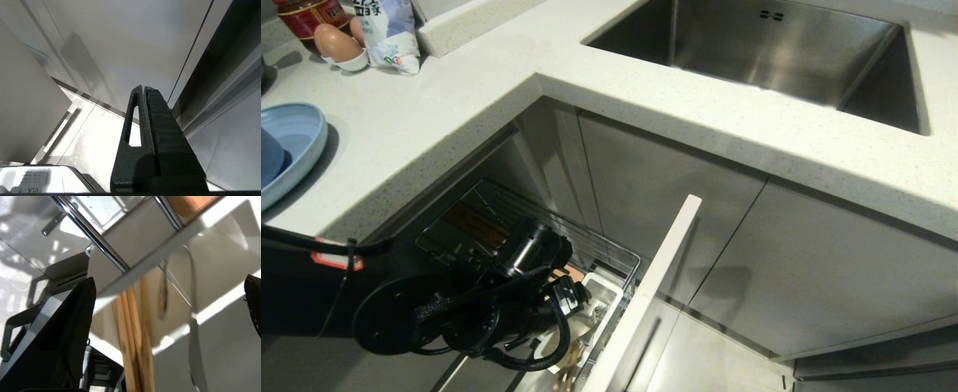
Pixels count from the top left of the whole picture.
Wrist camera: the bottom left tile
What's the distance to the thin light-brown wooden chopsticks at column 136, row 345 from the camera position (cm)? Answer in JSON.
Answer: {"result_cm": 19.1}
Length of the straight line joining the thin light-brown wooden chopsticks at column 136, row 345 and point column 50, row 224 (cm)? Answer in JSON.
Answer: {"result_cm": 61.3}
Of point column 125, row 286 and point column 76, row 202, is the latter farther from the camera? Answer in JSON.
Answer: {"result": true}
